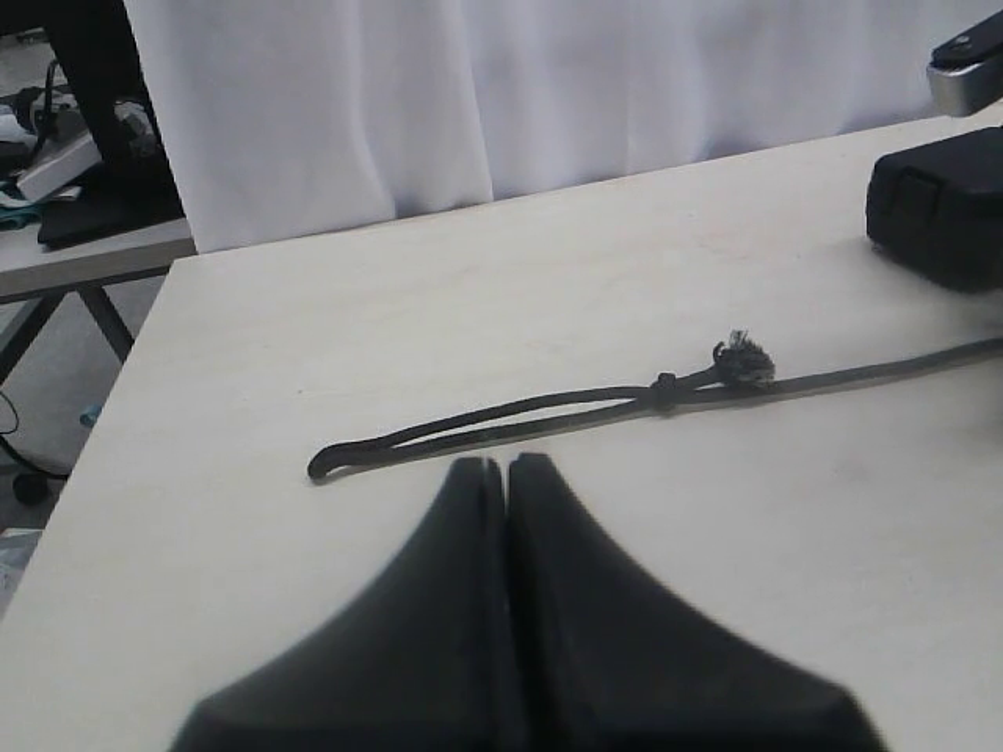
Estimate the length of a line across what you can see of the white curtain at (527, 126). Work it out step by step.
Physical size ≈ 62.3 cm
Endpoints: (159, 126), (878, 126)
Size in pixels = 878 − 159 = 719 px
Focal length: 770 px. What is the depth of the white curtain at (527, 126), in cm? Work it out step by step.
Distance from the camera = focal length × physical size ÷ size in pixels = 770 × 62.3 ÷ 719 = 66.7 cm
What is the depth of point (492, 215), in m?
0.66
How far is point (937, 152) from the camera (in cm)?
49.6
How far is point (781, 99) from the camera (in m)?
0.68
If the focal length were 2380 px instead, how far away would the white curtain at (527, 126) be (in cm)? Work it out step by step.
Distance from the camera = focal length × physical size ÷ size in pixels = 2380 × 62.3 ÷ 719 = 206.2 cm
